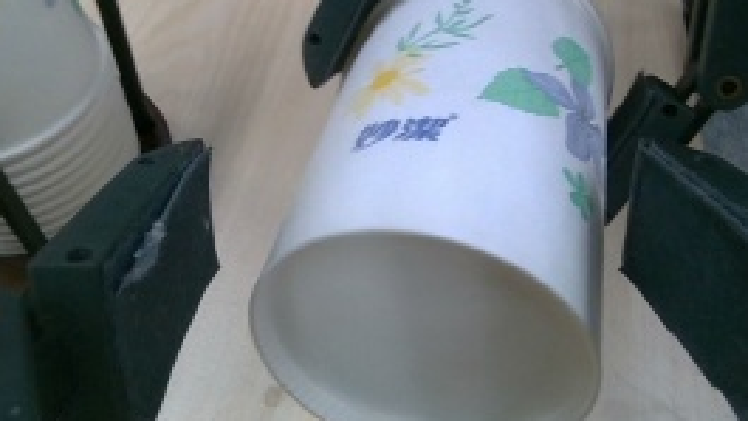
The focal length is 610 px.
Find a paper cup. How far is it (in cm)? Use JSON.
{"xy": [430, 286], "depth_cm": 7.1}
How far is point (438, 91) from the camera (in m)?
0.09
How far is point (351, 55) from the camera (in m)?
0.14
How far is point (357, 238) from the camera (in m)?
0.07
